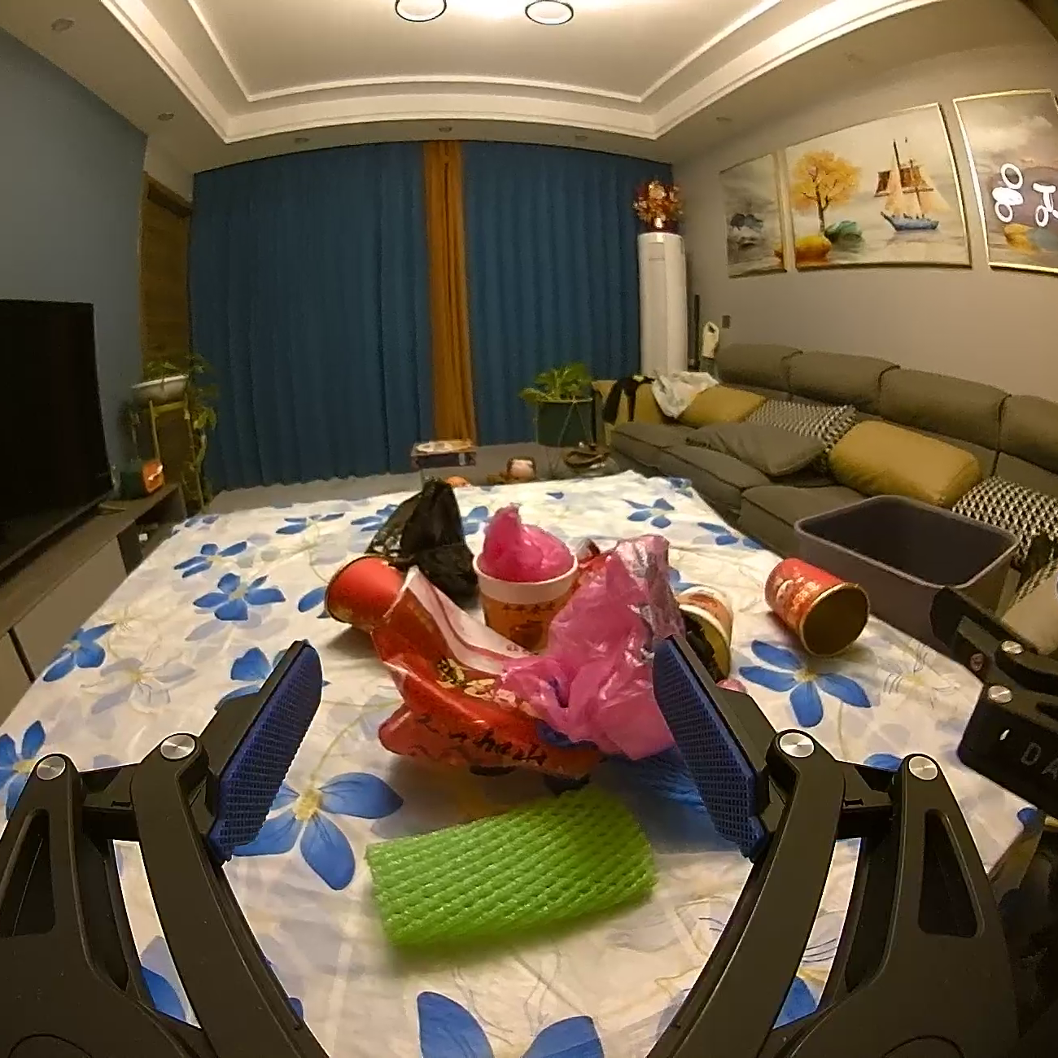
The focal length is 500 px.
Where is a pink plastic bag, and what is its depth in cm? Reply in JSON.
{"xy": [518, 553], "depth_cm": 32.1}
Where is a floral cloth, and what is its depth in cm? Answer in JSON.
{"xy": [202, 622], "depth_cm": 41.7}
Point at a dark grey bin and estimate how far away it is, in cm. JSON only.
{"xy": [902, 548], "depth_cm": 49.0}
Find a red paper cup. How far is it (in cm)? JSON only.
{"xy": [817, 604], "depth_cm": 32.5}
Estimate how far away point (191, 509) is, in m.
2.265
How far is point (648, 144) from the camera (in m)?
2.758
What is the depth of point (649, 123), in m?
2.574
